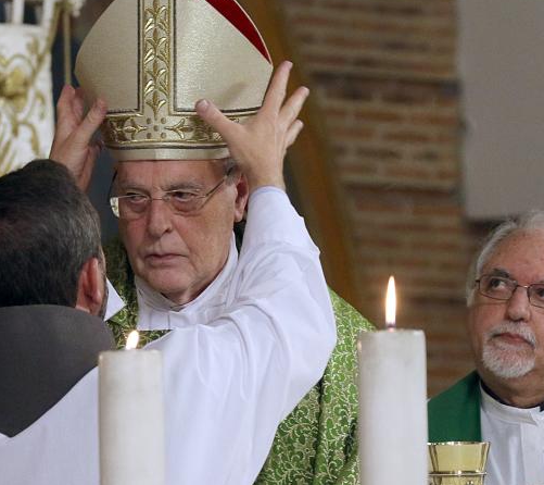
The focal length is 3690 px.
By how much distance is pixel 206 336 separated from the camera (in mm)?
4805

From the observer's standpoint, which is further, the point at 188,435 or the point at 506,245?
the point at 506,245

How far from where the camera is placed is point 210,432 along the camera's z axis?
15.4 feet

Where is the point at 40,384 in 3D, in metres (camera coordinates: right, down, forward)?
(-0.29, 0.18, 4.67)

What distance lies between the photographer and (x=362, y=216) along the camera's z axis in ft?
58.2

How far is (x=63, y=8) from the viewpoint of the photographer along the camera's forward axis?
12.3 m

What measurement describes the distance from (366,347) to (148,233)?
3.24 m

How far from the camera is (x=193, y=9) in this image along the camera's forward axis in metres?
6.86

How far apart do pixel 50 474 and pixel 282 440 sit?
210 cm

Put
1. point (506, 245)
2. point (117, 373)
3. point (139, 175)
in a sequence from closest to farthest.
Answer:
point (117, 373) < point (139, 175) < point (506, 245)

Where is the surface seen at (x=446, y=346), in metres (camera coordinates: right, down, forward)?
(0.85, 0.50, 17.92)

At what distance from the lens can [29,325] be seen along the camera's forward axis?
4.65m

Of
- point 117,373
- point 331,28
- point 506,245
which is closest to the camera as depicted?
point 117,373

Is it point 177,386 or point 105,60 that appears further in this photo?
point 105,60

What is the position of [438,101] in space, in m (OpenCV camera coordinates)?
(0.82, -0.69, 18.19)

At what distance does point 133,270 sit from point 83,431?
2.43 m

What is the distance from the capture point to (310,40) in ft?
57.7

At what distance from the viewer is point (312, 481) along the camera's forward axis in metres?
6.60

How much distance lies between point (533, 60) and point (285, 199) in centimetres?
1237

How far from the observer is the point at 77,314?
4676 millimetres

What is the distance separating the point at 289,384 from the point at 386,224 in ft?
42.3

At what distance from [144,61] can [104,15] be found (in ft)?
0.55
